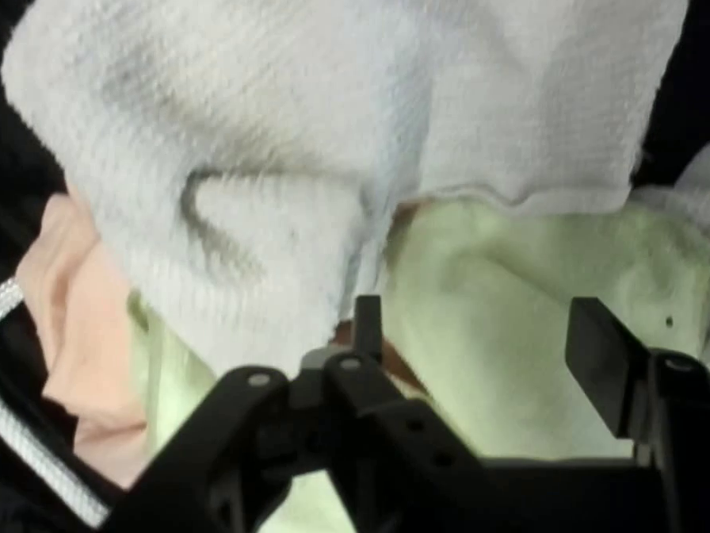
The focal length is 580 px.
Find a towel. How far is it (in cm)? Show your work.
Location: (258, 99)
Endpoints: (64, 168), (633, 168)
Size in pixels = 633 - 64 = 569 px
Physical size ≈ 20.3 cm
Depth = focal length × physical size / size in pixels = 580 × 20.3 / 569 = 20.7 cm
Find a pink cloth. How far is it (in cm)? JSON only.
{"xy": [93, 345], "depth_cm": 23.8}
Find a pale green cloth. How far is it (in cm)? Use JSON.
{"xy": [490, 270], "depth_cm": 23.2}
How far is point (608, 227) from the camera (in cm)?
23.0
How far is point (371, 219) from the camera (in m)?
0.19
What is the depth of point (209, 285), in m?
0.21
